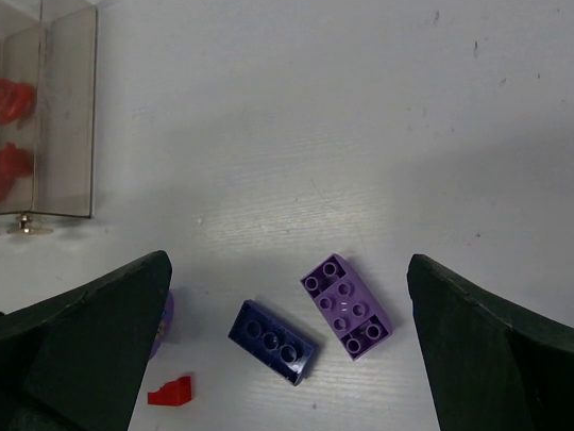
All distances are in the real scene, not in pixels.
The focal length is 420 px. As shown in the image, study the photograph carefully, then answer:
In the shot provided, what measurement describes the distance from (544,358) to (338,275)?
223 mm

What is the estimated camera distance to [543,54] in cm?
25.4

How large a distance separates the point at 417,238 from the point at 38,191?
31.4 cm

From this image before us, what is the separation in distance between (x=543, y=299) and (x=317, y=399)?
0.165 meters

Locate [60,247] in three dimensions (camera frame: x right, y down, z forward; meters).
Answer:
(-0.228, 0.032, 0.426)

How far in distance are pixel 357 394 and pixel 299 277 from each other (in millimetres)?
91

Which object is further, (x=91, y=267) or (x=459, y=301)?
(x=91, y=267)

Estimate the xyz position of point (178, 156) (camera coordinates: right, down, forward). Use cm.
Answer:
(-9.6, -5.2, 37.1)

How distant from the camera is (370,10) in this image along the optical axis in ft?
1.005

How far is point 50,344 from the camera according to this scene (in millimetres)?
85

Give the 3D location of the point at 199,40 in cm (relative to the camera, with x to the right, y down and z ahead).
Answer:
(-7.8, -15.6, 37.3)

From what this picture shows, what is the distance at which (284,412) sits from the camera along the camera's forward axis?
1.012ft

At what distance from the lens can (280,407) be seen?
310 millimetres

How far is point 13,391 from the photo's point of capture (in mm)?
75

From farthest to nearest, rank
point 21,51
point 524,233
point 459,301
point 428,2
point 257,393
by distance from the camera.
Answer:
point 21,51 → point 257,393 → point 428,2 → point 524,233 → point 459,301

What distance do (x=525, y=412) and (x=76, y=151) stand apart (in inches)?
16.62

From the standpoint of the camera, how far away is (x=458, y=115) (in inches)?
10.77

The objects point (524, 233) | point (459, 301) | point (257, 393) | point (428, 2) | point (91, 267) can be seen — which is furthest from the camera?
point (91, 267)

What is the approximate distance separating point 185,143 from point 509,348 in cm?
33.5

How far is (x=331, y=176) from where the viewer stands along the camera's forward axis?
1.013 feet

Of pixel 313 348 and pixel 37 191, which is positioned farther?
pixel 37 191

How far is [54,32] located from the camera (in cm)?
39.1

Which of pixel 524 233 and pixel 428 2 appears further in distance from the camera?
pixel 428 2
